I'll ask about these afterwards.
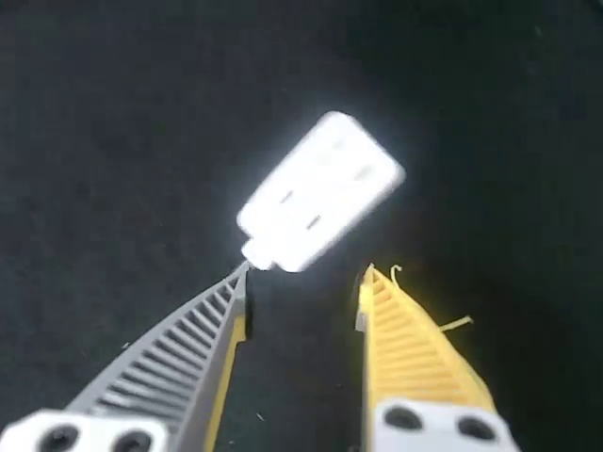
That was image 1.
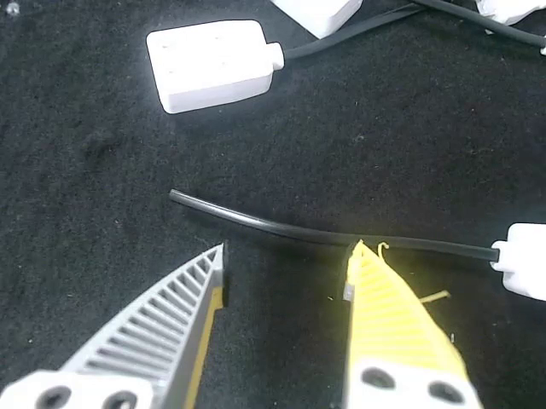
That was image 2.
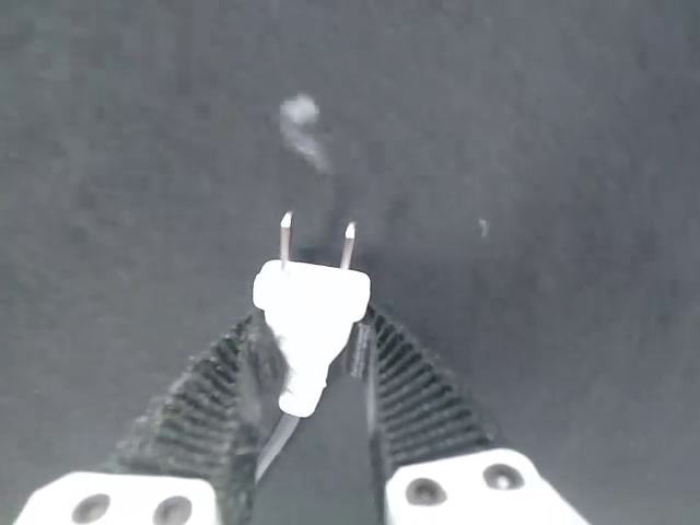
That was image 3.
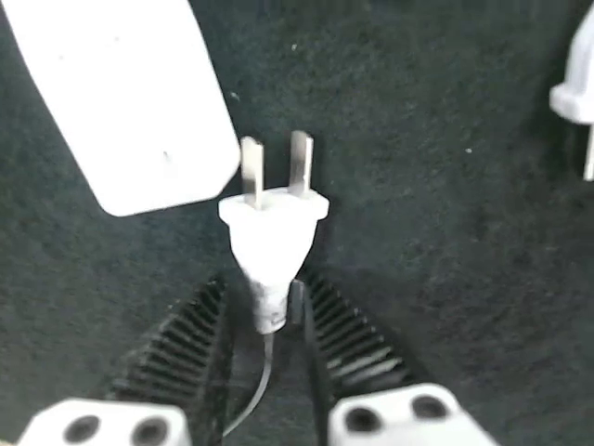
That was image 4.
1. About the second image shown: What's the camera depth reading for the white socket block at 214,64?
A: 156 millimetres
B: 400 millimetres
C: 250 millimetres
A
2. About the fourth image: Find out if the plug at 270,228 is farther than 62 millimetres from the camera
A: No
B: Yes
B
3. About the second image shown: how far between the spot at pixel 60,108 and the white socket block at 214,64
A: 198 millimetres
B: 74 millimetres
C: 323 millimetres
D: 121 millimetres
B
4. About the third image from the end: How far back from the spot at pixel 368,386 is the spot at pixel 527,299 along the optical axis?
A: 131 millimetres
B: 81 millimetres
B
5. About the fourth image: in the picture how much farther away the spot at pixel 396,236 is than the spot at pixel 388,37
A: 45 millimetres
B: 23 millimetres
B
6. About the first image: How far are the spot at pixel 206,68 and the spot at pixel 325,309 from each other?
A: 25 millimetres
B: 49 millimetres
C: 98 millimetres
C
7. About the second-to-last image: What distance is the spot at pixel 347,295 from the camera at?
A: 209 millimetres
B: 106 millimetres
B
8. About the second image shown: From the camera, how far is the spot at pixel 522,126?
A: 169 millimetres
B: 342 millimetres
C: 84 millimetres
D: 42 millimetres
A
